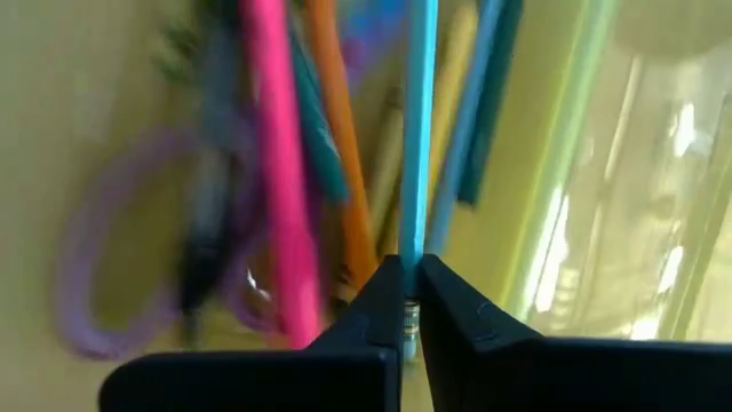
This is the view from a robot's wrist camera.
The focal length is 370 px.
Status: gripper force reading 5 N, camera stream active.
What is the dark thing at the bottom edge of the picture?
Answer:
It is the black gripper that the camera is looking along.
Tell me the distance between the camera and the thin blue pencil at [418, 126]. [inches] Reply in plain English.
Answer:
The z-distance from the camera to the thin blue pencil at [418, 126] is 4.0in.
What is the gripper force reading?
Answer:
5 N
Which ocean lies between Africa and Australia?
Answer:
The Indian Ocean lies between Africa and Australia.
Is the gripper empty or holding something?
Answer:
It is holding a light blue, pencil-like stick between its jaws.
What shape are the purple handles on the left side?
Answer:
Rounded loops
